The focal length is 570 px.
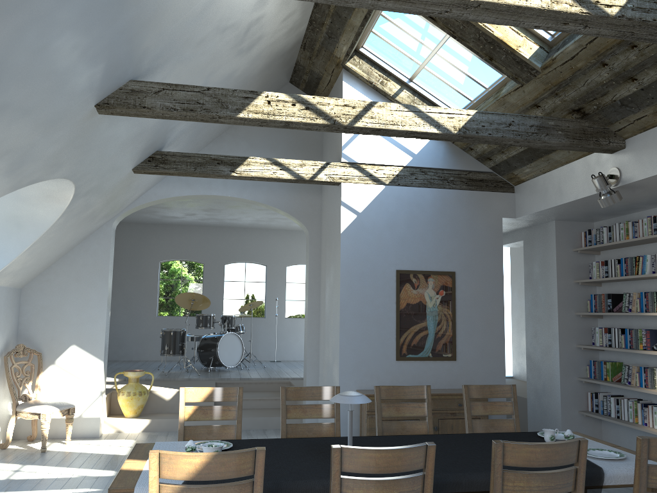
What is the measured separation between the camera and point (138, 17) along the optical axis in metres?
3.70

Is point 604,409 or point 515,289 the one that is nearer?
point 604,409

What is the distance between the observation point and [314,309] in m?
7.72

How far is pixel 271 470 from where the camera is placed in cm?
297

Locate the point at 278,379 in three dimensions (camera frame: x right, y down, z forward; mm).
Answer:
(-822, 2172, 9284)

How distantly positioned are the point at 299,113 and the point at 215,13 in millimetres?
1013

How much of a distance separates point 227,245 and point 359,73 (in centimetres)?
682

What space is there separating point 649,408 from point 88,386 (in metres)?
6.43

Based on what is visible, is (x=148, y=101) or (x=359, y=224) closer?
(x=148, y=101)

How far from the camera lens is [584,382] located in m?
6.87

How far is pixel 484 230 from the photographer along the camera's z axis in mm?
6949

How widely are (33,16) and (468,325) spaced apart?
542cm

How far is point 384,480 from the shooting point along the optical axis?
2425 millimetres

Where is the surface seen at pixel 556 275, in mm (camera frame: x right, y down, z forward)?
(2835, 363, 7073)

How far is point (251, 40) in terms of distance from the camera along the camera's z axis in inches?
218

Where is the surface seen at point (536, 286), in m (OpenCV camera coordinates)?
(2.75, 0.53, 7.50)

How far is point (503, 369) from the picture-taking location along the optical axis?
6.79 meters

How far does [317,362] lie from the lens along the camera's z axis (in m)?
7.65

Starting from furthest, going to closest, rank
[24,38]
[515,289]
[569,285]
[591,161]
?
[515,289], [569,285], [591,161], [24,38]

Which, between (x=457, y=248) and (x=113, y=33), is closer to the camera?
(x=113, y=33)

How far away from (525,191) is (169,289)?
8.26m

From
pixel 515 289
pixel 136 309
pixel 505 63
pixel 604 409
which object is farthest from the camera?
pixel 136 309

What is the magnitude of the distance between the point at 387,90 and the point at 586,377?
167 inches
